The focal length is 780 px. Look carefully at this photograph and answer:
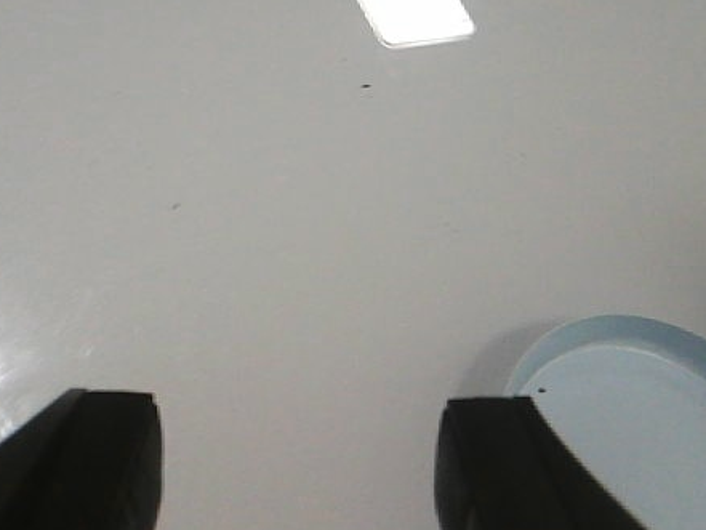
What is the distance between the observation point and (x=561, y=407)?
0.44 meters

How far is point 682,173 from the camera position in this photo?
56.1 cm

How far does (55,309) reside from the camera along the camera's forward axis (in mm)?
402

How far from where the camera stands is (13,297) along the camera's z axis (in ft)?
1.31

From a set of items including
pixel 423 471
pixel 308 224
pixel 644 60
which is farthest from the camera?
pixel 644 60

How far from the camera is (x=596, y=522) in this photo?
0.09 meters

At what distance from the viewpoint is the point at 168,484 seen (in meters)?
0.37

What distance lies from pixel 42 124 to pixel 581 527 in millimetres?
445

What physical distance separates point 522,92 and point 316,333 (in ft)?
0.84

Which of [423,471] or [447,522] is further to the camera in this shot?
[423,471]

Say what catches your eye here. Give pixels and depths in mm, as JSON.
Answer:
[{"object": "plate", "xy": [693, 465], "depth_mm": 439}]

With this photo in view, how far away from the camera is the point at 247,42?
21.11 inches

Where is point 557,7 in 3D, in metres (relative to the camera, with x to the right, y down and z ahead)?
(0.160, -0.202, 0.631)

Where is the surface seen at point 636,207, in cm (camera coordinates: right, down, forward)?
(18.7, -3.8, 53.4)

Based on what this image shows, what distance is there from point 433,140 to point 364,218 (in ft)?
0.28

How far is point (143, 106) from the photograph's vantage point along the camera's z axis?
48.6 cm

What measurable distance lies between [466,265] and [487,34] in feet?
0.69

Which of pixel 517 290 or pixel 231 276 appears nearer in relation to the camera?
pixel 231 276
